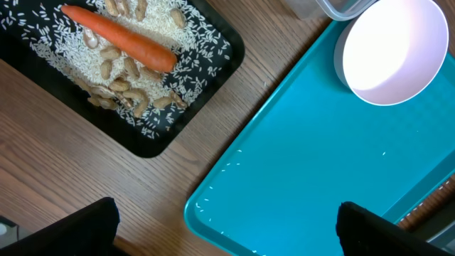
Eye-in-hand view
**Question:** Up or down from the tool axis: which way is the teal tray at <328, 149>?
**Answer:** down

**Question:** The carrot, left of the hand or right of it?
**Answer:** left

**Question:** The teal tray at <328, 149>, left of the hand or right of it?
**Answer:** right

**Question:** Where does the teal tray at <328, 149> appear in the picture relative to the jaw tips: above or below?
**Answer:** above

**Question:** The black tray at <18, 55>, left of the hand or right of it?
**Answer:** left

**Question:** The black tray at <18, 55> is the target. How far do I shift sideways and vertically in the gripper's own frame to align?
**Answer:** left: 23.9 cm, up: 3.2 cm

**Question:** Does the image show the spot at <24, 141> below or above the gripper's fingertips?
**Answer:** above

